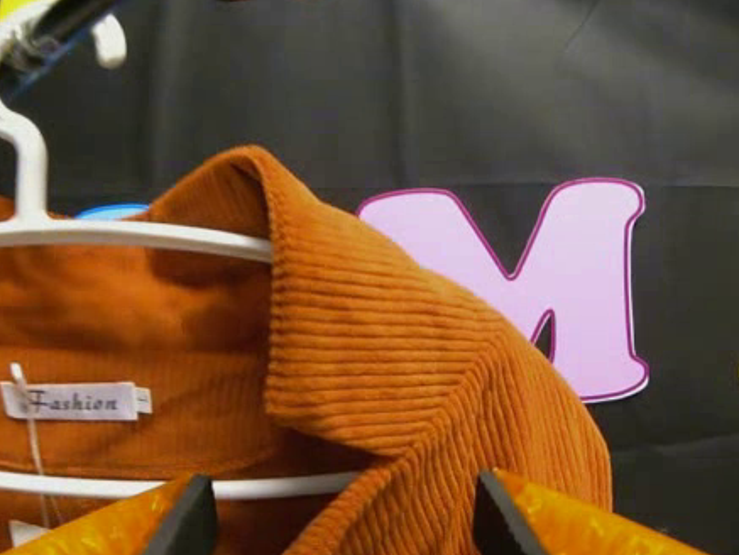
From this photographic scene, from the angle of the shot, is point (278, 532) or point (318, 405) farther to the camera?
point (278, 532)

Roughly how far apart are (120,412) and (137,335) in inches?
1.24

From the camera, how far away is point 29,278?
0.167 m

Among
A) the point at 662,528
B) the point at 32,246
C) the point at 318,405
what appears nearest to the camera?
the point at 318,405

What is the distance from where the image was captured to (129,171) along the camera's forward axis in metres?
0.683

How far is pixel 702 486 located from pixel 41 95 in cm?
118.6

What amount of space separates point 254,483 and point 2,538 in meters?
0.127

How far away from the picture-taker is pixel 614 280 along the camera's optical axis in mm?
620

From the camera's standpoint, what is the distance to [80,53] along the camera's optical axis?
27.55 inches

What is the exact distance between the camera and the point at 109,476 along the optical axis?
166 mm

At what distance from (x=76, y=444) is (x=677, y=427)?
27.14 inches

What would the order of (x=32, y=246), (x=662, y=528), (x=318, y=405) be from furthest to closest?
(x=662, y=528) > (x=32, y=246) > (x=318, y=405)

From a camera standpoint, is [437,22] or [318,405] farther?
[437,22]

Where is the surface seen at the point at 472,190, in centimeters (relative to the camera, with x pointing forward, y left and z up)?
(64.4, -12.7, 11.9)

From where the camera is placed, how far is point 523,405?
0.154 meters

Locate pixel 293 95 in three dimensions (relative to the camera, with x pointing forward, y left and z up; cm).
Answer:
(67.2, 9.9, 27.1)

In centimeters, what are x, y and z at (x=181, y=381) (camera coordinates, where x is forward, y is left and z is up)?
(17.5, 6.4, -4.1)

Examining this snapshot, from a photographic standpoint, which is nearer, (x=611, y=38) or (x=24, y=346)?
(x=24, y=346)

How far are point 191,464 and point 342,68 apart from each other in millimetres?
633

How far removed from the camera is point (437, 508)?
140mm

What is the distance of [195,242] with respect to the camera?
158mm

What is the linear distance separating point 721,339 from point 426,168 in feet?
1.543

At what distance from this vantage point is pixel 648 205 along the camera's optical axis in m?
0.623
